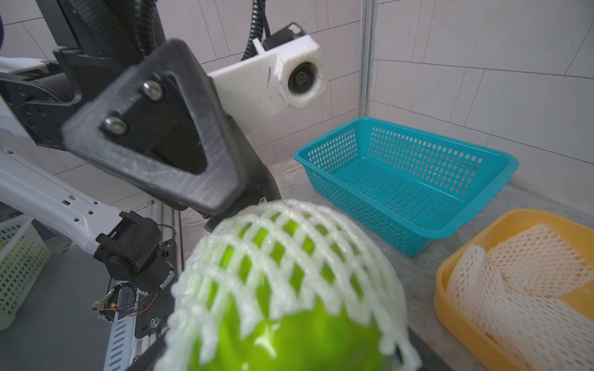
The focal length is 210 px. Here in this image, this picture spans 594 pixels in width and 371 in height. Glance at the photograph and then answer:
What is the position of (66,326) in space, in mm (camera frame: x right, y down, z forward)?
(-422, 229, 394)

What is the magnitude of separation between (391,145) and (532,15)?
296mm

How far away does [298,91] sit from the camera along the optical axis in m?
0.159

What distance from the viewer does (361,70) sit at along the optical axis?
71.9cm

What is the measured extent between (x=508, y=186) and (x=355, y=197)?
0.389 metres

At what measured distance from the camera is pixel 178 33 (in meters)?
0.505

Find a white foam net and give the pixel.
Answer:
(289, 231)

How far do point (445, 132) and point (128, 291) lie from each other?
0.843m

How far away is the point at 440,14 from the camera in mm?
487

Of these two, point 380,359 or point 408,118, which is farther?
point 408,118

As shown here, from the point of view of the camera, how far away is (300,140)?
771 mm

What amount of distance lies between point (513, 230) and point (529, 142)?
0.227 metres

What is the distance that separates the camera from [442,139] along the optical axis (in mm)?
441

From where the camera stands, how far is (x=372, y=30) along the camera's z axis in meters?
0.649

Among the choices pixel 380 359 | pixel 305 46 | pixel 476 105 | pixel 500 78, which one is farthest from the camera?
pixel 476 105

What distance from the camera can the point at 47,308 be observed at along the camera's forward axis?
43.2 centimetres

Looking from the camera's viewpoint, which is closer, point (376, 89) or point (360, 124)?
point (360, 124)

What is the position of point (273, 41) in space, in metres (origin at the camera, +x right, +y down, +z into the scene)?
(-0.011, -0.107, 0.154)
